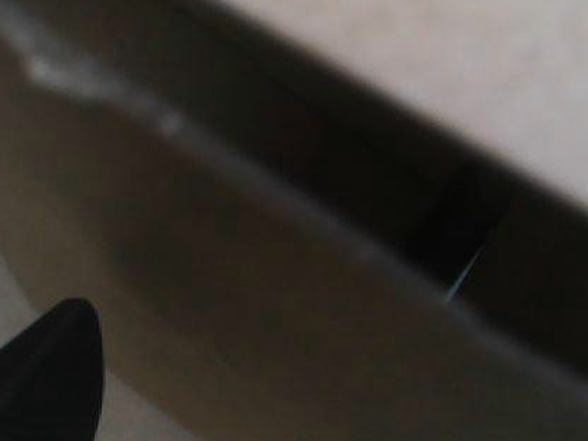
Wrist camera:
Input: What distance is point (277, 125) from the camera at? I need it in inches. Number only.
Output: 9.5
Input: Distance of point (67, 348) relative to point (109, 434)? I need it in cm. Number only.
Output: 13.8
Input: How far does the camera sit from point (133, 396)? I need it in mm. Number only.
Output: 234
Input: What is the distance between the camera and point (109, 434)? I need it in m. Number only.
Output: 0.232
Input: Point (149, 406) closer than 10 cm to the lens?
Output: No
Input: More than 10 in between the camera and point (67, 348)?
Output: No
